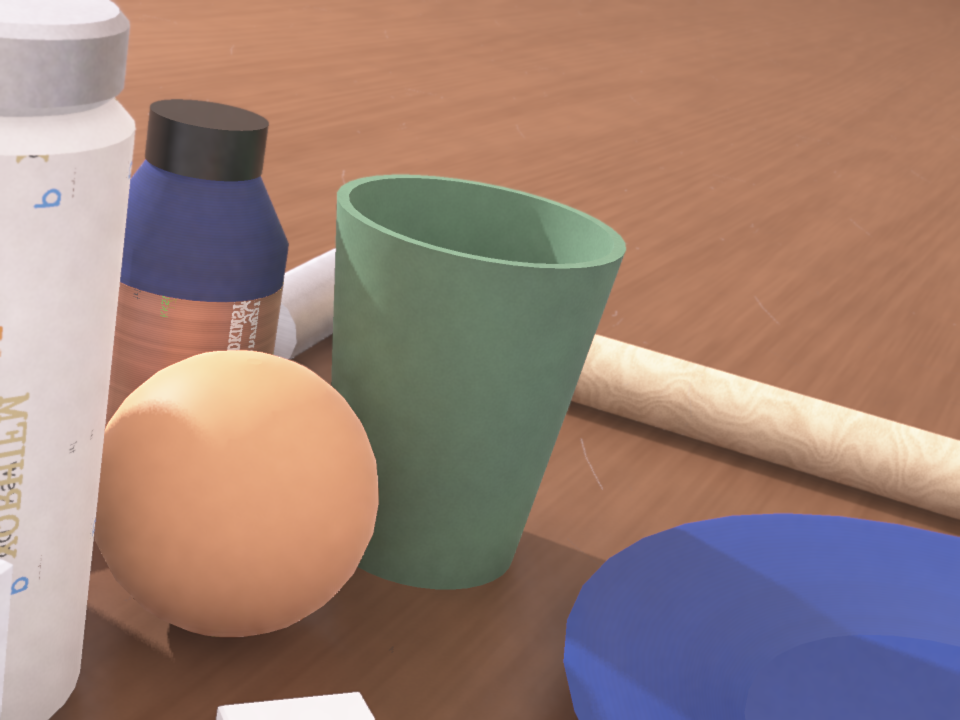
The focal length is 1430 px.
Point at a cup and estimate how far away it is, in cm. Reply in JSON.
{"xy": [460, 359], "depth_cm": 33.7}
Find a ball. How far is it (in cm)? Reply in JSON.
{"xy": [235, 493], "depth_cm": 29.6}
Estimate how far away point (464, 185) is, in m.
0.39
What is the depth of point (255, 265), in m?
0.36
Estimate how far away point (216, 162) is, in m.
0.35
